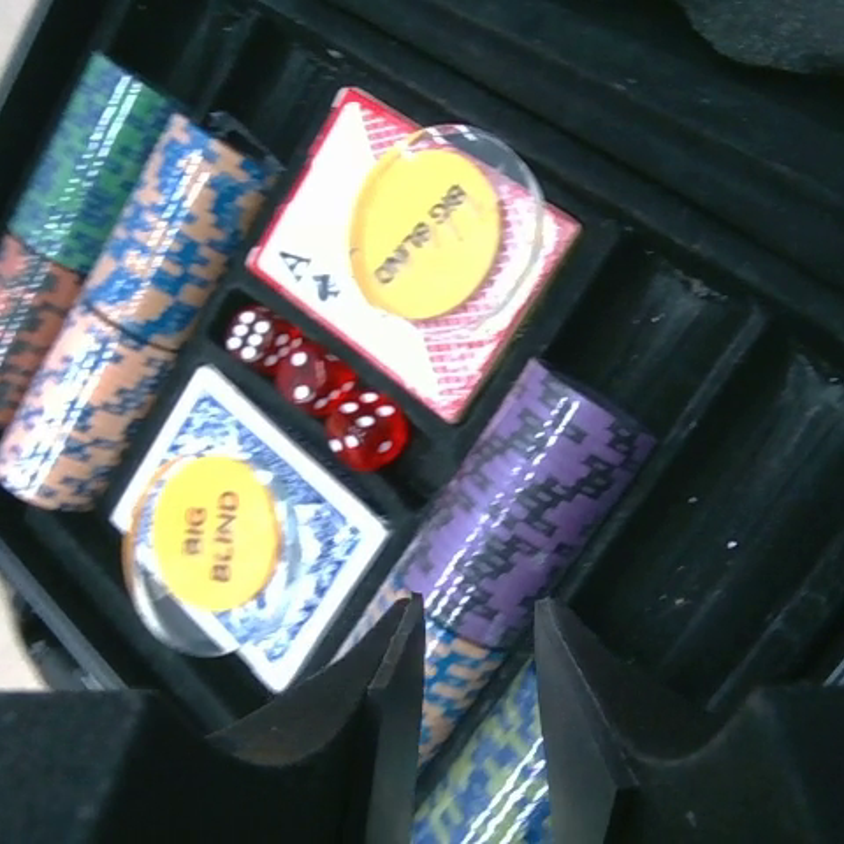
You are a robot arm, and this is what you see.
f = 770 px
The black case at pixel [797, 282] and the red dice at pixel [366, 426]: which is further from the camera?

The red dice.

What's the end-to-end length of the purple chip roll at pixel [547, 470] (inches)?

~3 inches.

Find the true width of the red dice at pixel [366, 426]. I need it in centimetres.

~2 centimetres.

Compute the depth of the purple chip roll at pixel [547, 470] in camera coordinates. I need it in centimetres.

~19 centimetres.

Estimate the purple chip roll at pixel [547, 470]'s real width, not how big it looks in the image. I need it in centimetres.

~4 centimetres.

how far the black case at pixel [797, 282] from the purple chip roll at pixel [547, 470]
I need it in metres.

~0.07 metres.

